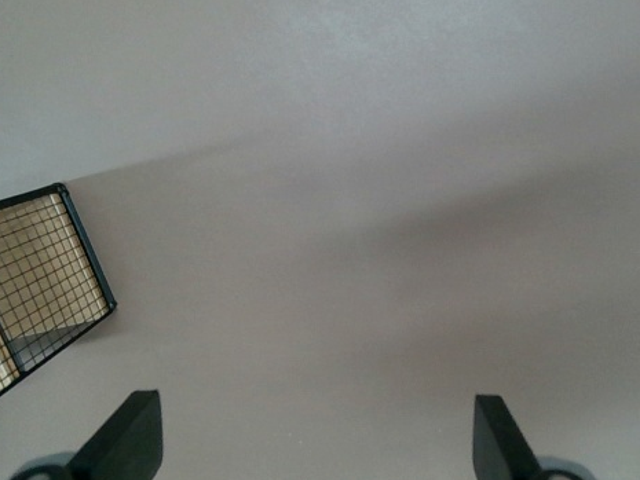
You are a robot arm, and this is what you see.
Question: What is the distance between pixel 449,240 and pixel 269,372, measured point to point? (Unit: millimetres) No need to be exact. Tell me briefly.
Answer: Straight line: 259 millimeters.

Question: how far between pixel 558,409 and pixel 395,19
(Unit: millimetres) No need to be exact. Tell me briefly.
Answer: Somewhere around 435 millimeters.

Question: What's the distance to pixel 76,333 from the camera position? (Unit: millimetres) No need to be exact. Tell me briefly.
Answer: Looks like 592 millimeters.

Question: the depth at pixel 558,409? (Unit: millimetres) No need to be exact. Tell me briefly.
Answer: Estimated at 561 millimeters.

Question: What's the depth to pixel 269,372? (Unit: millimetres) No need to be exact. Tell me briefly.
Answer: Close to 624 millimeters.

Question: Camera-to-pixel 269,3 range? (Unit: millimetres) No need to be exact. Answer in a sentence.
Answer: It's 493 millimeters away.

Question: How far into the scene is pixel 258,128, counting from the camera? (Unit: millimetres) No need to be exact. Tell me briefly.
Answer: Somewhere near 533 millimeters.

Question: does the camera sit more than 1000 millimeters from pixel 449,240
True or false?
Answer: False.

